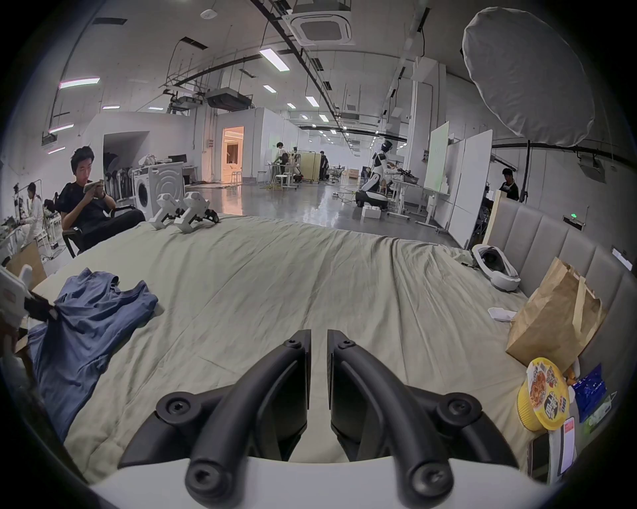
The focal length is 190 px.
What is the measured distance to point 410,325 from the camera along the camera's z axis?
0.365 m

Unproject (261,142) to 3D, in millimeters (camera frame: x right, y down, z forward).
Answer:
(-2032, -4027, 5831)

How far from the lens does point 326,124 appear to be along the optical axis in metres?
5.939

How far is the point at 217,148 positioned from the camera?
5.936 meters

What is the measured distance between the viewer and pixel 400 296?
461mm

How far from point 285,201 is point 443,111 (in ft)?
17.918

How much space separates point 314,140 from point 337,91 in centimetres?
220.7

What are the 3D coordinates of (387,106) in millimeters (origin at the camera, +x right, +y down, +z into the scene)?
(2501, -5368, 5162)

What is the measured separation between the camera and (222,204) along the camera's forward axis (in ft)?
11.974

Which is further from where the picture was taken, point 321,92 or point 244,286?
point 321,92

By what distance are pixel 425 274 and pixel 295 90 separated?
7661mm

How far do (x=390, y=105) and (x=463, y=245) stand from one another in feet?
19.296

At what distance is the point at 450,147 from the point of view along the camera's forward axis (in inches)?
112.57

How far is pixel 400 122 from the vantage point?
522.1cm

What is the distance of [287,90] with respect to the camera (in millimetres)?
5137

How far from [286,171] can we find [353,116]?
3.338 meters

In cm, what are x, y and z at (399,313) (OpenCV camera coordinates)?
(18.9, 13.5, 40.0)

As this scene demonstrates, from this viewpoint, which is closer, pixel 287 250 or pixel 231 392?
pixel 231 392

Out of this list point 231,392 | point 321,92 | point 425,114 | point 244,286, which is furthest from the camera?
point 321,92

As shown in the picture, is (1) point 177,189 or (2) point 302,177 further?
(2) point 302,177

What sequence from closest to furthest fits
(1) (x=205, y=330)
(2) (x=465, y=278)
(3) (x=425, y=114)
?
(1) (x=205, y=330)
(2) (x=465, y=278)
(3) (x=425, y=114)

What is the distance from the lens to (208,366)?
0.237 metres

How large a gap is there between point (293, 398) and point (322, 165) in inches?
268.98
